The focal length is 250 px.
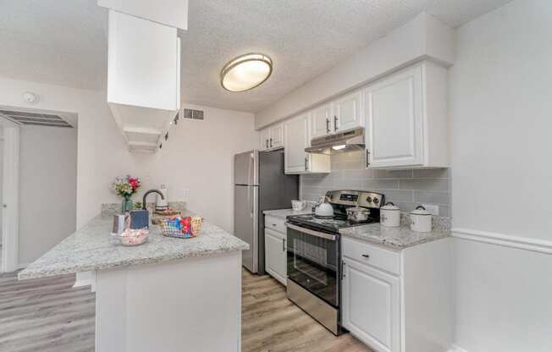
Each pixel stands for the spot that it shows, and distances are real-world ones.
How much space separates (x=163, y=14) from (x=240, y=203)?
8.74 ft

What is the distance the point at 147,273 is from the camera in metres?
1.23

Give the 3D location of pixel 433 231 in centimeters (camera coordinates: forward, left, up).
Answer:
(195, -121, -43)

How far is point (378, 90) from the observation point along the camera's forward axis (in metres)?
2.12

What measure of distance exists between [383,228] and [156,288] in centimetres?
173

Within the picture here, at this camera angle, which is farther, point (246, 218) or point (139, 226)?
point (246, 218)

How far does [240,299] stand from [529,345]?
179cm

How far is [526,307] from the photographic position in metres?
1.56

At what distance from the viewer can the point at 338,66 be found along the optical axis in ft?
7.94

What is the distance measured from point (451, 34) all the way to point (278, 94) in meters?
1.86

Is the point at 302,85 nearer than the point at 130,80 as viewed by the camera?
No

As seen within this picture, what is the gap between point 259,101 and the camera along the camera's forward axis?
3.50 m

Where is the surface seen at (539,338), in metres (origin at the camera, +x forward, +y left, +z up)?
(1.50, -1.57, -0.97)

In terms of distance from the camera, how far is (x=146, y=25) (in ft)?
4.01

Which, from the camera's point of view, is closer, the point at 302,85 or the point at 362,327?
the point at 362,327

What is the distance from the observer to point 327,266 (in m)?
2.17

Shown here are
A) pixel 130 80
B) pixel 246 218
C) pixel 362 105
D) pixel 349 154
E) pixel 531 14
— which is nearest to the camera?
pixel 130 80

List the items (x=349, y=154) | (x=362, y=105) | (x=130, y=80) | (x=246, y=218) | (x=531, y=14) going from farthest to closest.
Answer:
(x=246, y=218) > (x=349, y=154) > (x=362, y=105) > (x=531, y=14) > (x=130, y=80)

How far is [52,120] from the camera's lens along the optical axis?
3547 mm

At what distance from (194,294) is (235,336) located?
1.14ft

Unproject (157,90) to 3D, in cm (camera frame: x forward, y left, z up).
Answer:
(123, 58, 41)

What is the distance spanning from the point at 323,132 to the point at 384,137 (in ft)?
2.54

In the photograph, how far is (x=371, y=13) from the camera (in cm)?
172
